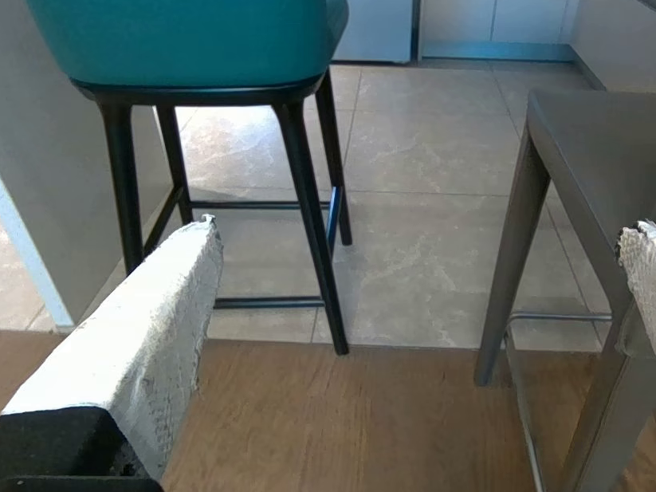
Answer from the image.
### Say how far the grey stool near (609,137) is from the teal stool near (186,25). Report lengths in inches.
Best guess: 20 in.

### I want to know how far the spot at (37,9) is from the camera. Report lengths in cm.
Somewhere near 66 cm.

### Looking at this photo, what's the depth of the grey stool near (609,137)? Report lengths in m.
Depth: 0.52 m.

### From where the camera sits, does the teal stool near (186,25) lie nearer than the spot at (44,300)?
yes

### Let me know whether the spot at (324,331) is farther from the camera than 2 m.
no

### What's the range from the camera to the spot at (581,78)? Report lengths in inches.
85 in from the camera.

